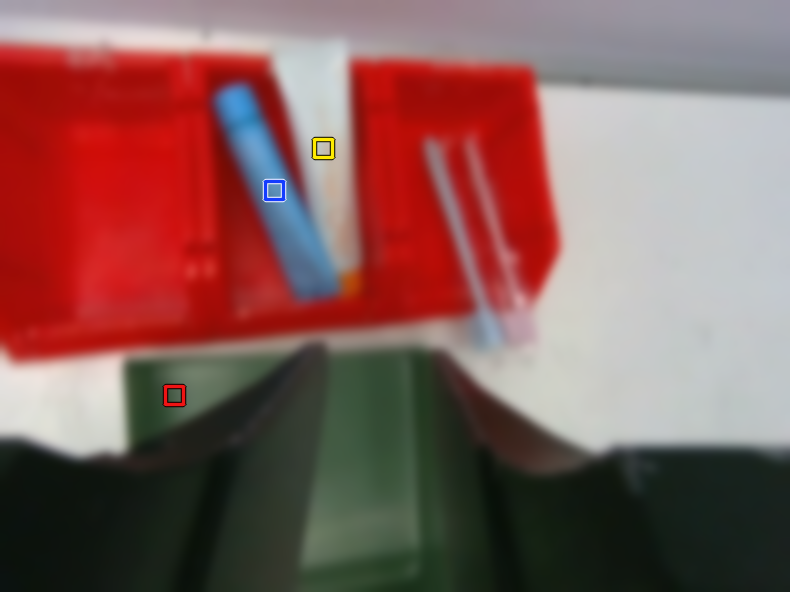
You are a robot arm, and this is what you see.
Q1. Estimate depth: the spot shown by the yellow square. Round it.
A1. About 32 cm

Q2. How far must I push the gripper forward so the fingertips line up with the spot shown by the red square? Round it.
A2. About 8 cm

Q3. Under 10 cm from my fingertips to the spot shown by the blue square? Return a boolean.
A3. False

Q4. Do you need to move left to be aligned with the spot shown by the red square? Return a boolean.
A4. True

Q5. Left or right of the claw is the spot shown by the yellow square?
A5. Left

